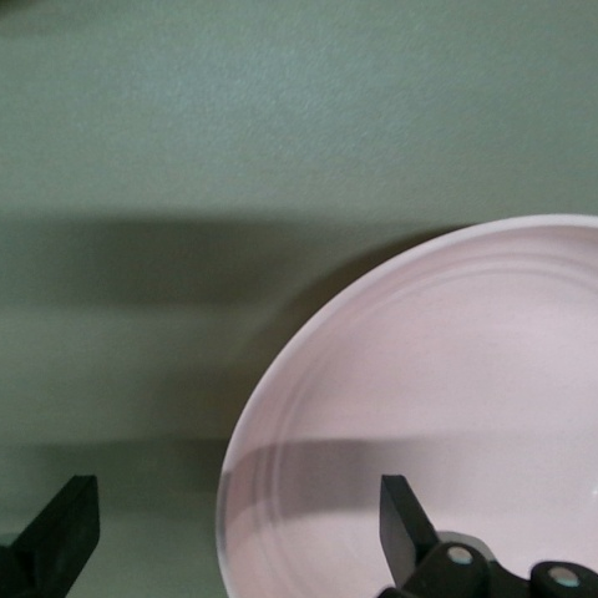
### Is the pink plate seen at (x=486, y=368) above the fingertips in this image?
Yes

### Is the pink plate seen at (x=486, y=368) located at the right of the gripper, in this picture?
Yes

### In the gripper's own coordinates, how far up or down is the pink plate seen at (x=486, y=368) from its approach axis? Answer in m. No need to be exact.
Up: 0.04 m

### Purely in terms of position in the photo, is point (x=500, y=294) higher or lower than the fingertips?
Higher

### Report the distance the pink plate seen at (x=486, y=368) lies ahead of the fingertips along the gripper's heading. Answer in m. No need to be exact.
0.01 m

